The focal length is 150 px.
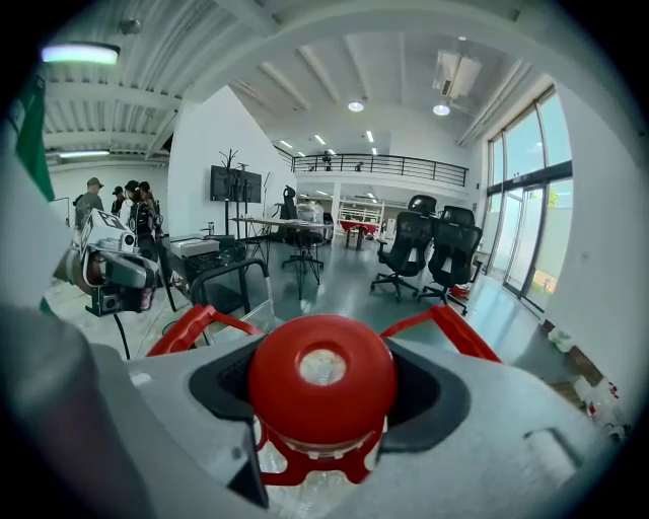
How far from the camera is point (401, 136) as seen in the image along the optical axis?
479.3 centimetres

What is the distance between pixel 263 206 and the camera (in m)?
3.58

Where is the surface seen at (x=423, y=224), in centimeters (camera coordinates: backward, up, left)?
(-141.6, 36.8, -100.4)

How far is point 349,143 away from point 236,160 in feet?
18.69

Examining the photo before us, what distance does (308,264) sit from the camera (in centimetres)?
255.7

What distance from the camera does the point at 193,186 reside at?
2026mm

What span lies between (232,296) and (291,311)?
1.881ft

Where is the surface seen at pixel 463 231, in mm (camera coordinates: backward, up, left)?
(-1115, 260, -1258)

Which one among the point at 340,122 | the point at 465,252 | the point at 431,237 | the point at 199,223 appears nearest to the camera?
the point at 465,252

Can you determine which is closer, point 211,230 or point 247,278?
point 211,230

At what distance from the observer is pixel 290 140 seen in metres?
6.44

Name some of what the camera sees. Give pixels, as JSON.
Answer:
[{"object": "red cap", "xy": [323, 377]}]

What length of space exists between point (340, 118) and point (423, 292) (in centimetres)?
699.7

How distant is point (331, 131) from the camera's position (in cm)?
568.4

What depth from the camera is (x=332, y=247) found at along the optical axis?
12.951 feet

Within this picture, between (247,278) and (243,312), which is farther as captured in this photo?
(247,278)

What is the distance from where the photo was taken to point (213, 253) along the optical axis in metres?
0.93

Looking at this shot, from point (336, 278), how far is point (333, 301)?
0.61 m
